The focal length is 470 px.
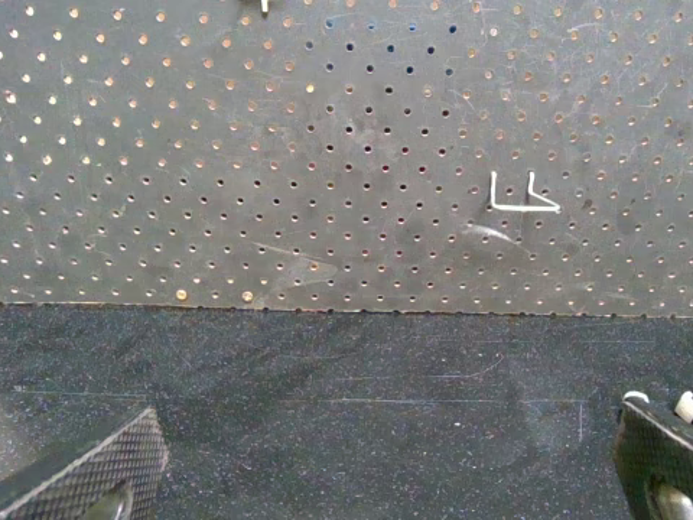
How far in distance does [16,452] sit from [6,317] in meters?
0.142

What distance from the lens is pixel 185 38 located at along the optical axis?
29.8 centimetres

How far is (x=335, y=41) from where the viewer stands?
0.964 ft

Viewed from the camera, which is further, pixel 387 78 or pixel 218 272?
pixel 218 272

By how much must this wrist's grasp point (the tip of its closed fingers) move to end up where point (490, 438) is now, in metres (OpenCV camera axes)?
(0.079, 0.070, 0.175)

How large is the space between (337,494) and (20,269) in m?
0.298

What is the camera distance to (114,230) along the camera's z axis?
35.5 centimetres

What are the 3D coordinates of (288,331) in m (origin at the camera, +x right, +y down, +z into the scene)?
(-0.043, 0.054, 0.355)

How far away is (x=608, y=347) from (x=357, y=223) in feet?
0.692

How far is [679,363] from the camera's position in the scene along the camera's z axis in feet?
1.061

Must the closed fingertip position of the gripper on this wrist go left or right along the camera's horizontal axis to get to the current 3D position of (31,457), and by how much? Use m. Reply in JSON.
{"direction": "left", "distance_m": 0.179}

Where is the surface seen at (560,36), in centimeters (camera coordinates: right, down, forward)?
(13.6, -14.1, 28.6)

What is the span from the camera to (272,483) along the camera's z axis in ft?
0.818

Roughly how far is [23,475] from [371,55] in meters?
0.283

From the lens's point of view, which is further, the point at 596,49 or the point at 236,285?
the point at 236,285

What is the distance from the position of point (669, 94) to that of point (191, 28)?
312 mm

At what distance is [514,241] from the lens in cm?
34.6

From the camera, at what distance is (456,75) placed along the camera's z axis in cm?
29.9

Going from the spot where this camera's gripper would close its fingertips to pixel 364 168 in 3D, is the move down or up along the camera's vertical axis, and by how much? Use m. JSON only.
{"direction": "up", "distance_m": 0.100}

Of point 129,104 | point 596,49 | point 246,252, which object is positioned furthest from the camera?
point 246,252

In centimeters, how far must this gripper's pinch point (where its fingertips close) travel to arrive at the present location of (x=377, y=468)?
17.8

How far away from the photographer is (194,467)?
25.8cm

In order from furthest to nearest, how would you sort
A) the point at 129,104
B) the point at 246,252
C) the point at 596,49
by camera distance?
1. the point at 246,252
2. the point at 129,104
3. the point at 596,49

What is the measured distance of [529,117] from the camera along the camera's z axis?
0.307 meters

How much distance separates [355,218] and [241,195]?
83 millimetres

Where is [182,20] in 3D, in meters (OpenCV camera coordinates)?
(-0.100, -0.147, 0.294)

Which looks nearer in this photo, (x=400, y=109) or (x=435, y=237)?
(x=400, y=109)
